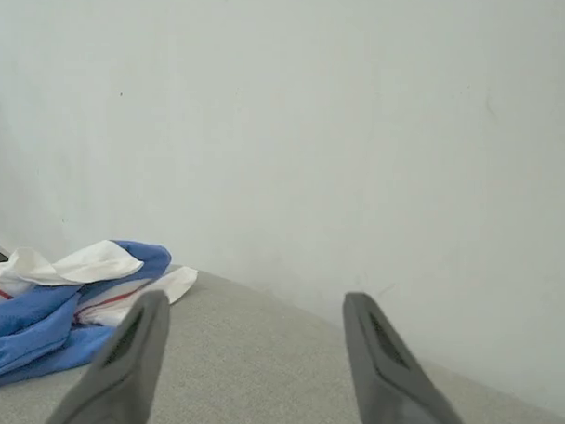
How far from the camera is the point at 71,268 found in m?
0.436

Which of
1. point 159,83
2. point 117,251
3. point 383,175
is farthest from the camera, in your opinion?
point 159,83

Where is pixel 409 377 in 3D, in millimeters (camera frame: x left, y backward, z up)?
(-22, -82, -30)

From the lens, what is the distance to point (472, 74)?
1.570 feet

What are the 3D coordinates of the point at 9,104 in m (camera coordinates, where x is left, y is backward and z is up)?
(0.717, -1.180, 0.282)

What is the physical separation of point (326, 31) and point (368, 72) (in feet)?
0.251

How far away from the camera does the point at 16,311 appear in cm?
38.6

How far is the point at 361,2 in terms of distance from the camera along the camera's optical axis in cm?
53.5

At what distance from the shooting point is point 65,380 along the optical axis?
0.354 meters

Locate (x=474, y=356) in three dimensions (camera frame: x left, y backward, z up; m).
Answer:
(-0.221, -0.538, -0.169)

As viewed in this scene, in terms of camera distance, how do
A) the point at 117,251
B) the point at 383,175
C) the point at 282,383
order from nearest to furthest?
the point at 282,383, the point at 117,251, the point at 383,175

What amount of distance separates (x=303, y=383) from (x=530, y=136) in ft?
1.039

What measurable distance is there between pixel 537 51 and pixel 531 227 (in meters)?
0.165

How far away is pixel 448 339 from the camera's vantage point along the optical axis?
1.815 feet

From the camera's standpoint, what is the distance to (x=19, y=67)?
1.093 metres

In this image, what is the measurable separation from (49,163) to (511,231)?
103.1cm

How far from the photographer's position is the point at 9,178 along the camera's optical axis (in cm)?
129.2

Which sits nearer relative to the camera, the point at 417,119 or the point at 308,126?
the point at 417,119

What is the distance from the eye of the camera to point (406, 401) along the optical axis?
0.077 metres

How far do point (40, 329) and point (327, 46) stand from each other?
1.449 feet

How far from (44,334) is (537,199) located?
0.473m

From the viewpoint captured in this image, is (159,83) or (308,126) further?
(159,83)
